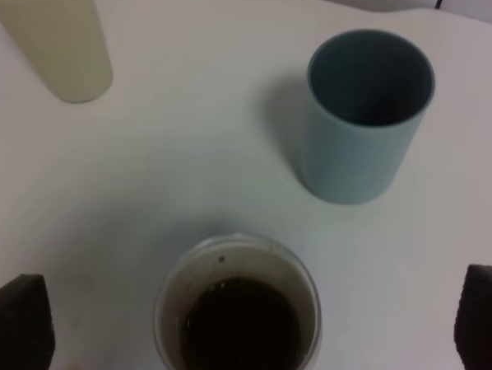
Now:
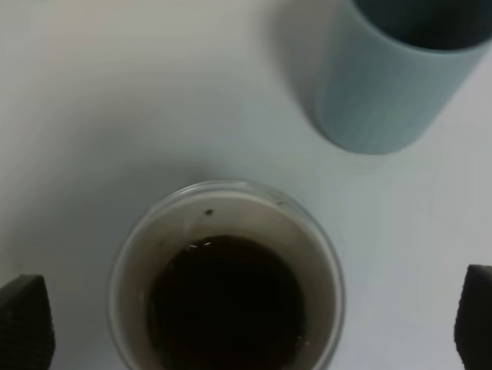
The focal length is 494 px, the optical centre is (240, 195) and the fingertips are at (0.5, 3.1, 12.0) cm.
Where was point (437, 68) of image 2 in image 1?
[385, 139]
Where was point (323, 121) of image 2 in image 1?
[309, 180]
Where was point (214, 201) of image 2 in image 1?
[224, 250]
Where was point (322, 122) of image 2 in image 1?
[308, 181]
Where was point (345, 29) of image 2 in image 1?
[312, 116]
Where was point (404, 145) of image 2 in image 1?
[374, 195]
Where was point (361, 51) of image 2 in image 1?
[326, 131]
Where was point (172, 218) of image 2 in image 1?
[194, 266]
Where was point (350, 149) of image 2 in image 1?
[332, 201]
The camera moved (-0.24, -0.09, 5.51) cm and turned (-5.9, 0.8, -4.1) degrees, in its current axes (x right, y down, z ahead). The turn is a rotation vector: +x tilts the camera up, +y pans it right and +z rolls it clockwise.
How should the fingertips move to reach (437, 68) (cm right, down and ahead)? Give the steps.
In image 1: (385, 139)
Lens distortion: small
With the camera's turn undone = (385, 139) rotated by (5.9, -0.8, 4.1) degrees = (385, 98)
Parallax in x = 385 - 437 = -52 px
Pixels from centre = 385 - 240 = 145 px
Depth = (focal length * move right - pixels from centre * move ahead) / parallax = (494 * (-0.24) - 145 * 5.51) / (-52) = (-118.56 - 798.95) / (-52) = -917.51 / (-52) = 17.6 cm
Right of the camera = (x - centre x) * depth / focal length = (437 - 240) * 17.6 / 494 = 7.0 cm
Down from the camera = (y - centre y) * depth / focal length = (68 - 195) * 17.6 / 494 = -4.5 cm
Offset = (right, down, depth) - fingertips = (7.0, -4.5, 17.6) - (0.5, 3.1, 12.0) = (6.5, -7.6, 5.6) cm
Would closing now pinch that exact spot? no
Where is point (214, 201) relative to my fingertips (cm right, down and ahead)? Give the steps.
In image 1: (224, 250)
Lens distortion: small
With the camera's turn undone = (224, 250) rotated by (5.9, -0.8, 4.1) degrees = (215, 197)
Parallax in y = 197 - 201 = -4 px, too small to triangulate
Depth by eye ≈ 15.5 cm
Right of the camera = (x - centre x) * depth / focal length = (214 - 240) * 15.5 / 494 = -0.8 cm
Down from the camera = (y - centre y) * depth / focal length = (201 - 195) * 15.5 / 494 = 0.2 cm
Offset = (right, down, depth) - fingertips = (-0.8, 0.2, 15.5) - (0.5, 3.1, 12.0) = (-1.3, -2.9, 3.5) cm
Would closing now pinch that exact spot? no
